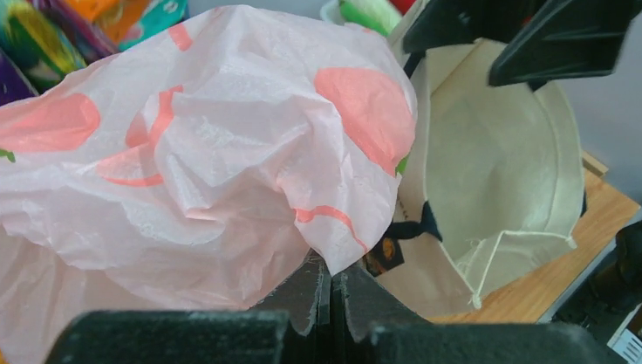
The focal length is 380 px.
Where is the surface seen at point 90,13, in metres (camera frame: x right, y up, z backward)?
(-0.193, 0.141, -0.325)

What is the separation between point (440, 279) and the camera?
32.3cm

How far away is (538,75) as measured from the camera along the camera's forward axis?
8.85 inches

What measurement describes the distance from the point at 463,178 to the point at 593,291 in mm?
271

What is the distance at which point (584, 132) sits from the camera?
78.7cm

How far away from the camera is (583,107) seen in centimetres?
77.0

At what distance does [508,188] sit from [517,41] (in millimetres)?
282

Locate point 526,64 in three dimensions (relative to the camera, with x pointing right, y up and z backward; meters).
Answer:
(0.122, 0.070, -0.220)

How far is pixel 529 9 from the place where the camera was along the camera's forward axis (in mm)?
271

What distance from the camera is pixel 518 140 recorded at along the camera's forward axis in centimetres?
46.9

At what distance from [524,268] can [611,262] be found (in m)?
0.316

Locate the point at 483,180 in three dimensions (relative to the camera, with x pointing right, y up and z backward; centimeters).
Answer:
(22.7, 0.2, -51.6)

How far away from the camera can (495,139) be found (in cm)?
50.6

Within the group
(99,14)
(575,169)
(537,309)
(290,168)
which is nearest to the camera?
(290,168)

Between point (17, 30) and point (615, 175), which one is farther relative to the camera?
point (615, 175)

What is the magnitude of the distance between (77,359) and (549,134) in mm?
498

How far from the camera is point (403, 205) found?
0.336m

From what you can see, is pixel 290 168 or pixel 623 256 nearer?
pixel 290 168

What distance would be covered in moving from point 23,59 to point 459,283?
1.189 feet

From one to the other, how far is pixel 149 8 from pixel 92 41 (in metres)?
0.118

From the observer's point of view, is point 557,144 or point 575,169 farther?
point 557,144

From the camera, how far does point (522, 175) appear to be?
441 mm

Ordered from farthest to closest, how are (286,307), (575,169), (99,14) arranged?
1. (575,169)
2. (99,14)
3. (286,307)
